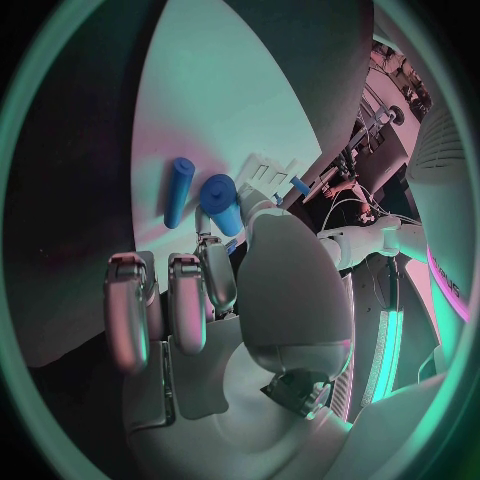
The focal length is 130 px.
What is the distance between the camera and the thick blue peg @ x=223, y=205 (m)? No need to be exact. 0.12
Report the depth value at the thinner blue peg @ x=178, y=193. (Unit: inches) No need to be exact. 3
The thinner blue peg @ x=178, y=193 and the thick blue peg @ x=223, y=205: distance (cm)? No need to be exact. 5
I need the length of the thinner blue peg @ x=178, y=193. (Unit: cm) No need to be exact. 5
